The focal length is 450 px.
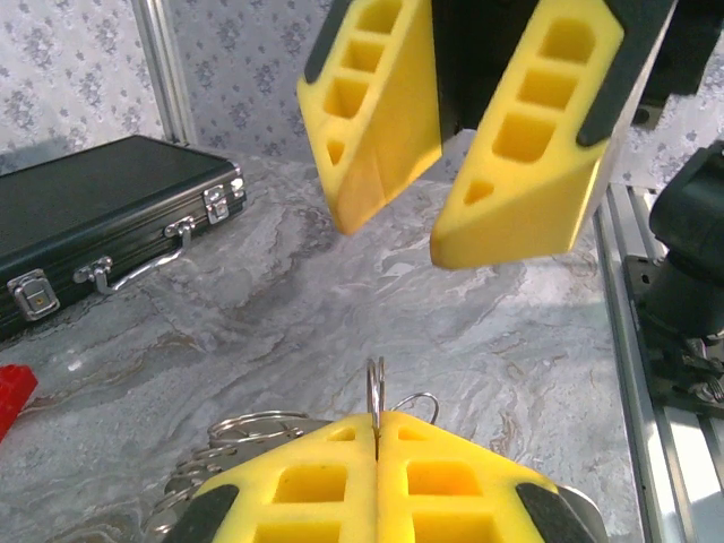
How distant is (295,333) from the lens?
0.385 m

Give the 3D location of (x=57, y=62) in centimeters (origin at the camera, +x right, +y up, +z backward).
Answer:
(-43.1, 29.1, -60.9)

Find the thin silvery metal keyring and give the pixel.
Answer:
(376,398)

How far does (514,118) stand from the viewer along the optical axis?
0.093 metres

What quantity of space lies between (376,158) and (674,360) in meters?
0.354

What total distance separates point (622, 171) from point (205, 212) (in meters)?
0.568

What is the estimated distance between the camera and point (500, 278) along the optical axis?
0.453 metres

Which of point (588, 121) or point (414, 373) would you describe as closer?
point (588, 121)

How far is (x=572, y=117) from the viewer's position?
0.289 ft

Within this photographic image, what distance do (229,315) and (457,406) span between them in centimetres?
21.5

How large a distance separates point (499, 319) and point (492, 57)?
29.6cm

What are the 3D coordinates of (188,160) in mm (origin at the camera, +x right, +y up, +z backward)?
(-210, 132, -519)

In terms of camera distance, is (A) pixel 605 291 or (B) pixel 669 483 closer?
(B) pixel 669 483

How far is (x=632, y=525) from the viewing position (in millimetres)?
257

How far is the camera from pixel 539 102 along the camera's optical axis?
0.097m

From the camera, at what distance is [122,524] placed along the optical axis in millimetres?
254

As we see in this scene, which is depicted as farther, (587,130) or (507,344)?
(507,344)

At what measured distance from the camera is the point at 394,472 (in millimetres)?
67
